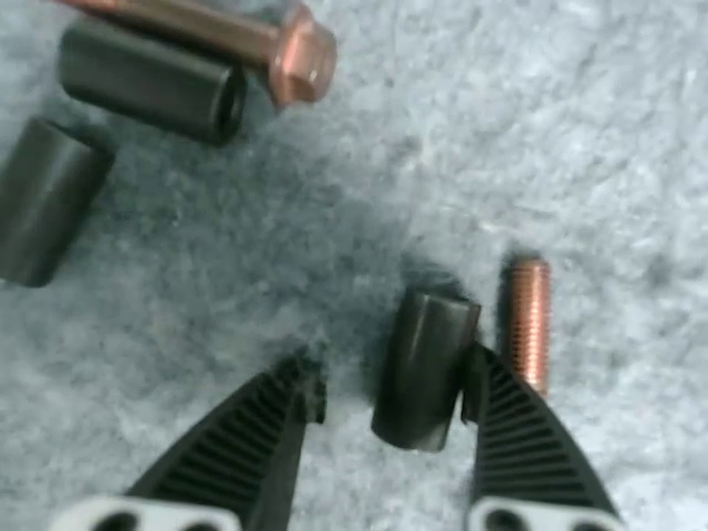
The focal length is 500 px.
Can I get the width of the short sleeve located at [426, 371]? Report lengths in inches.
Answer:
0.7 in
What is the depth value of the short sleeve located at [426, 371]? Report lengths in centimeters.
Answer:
10.4 cm
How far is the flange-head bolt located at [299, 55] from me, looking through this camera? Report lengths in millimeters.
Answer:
100 mm
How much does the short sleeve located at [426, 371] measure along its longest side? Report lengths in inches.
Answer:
1.3 in
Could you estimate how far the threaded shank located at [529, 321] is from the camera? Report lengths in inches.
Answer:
4.5 in
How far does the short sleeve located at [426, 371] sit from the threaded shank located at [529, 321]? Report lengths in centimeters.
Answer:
2.8 cm
